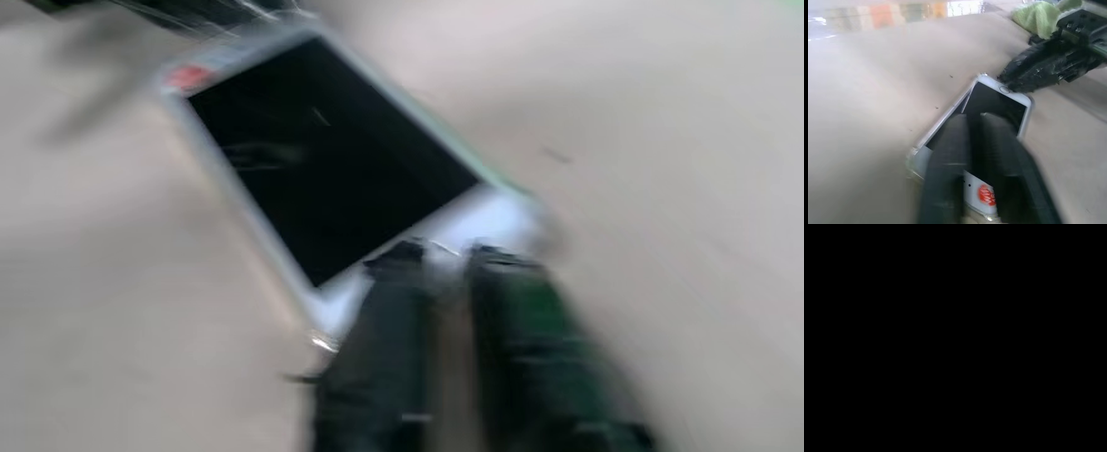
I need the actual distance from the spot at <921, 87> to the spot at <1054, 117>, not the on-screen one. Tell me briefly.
They're about 0.122 m apart.

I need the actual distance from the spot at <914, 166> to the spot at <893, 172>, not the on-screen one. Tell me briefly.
They're about 0.012 m apart.

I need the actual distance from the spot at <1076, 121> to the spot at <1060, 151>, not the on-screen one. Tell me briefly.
They're about 0.048 m apart.

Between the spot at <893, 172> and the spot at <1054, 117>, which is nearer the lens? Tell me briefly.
The spot at <893, 172> is closer to the camera.

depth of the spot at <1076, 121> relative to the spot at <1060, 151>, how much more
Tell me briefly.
My estimate is 0.030 m.

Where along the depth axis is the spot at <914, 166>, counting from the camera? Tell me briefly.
The camera is 0.103 m from the spot at <914, 166>.

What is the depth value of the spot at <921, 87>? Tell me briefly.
0.151 m or so.

